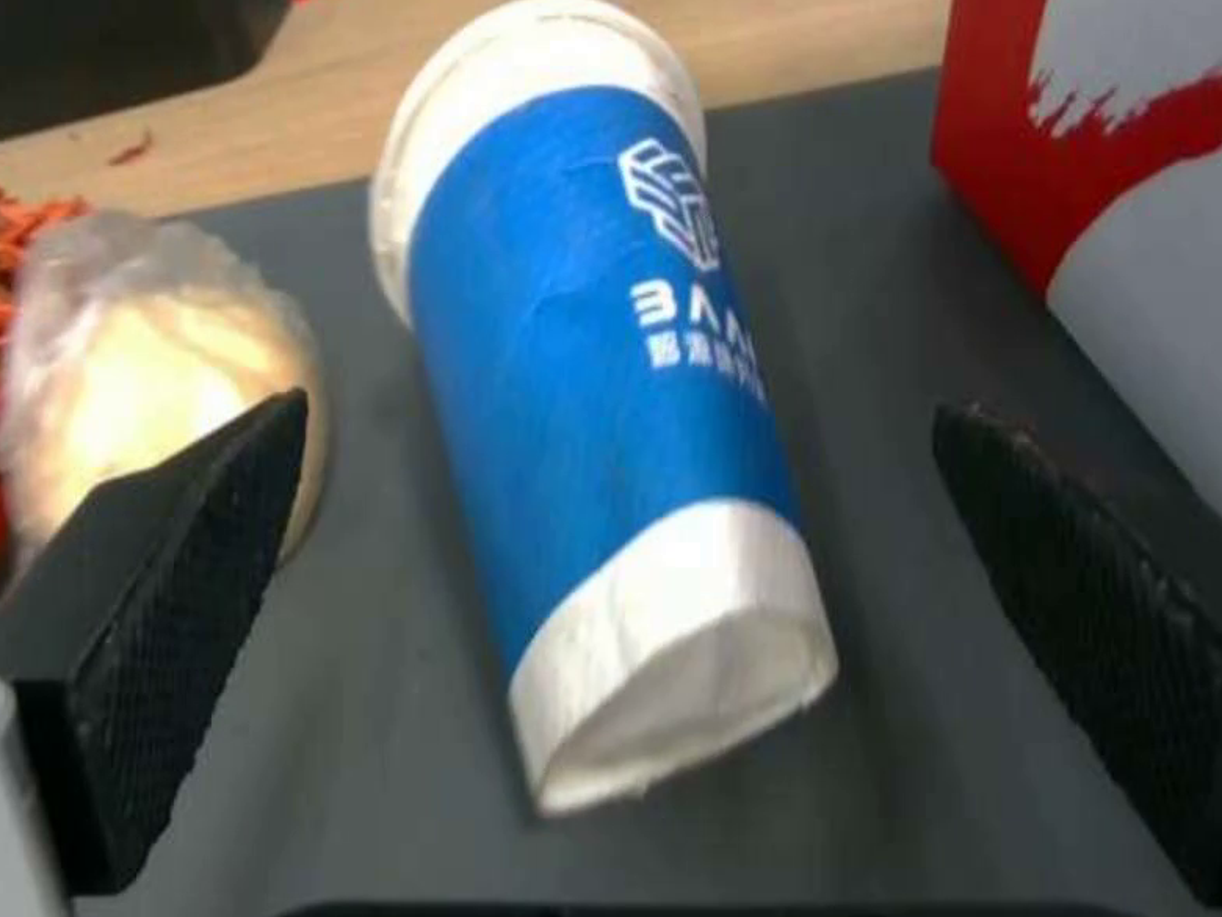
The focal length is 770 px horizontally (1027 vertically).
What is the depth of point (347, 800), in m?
0.166
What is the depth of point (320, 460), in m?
0.222
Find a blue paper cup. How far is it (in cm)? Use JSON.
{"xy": [599, 413], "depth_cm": 13.5}
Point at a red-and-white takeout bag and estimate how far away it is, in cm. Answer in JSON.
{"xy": [1147, 129], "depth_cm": 14.3}
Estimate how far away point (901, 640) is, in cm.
16.3
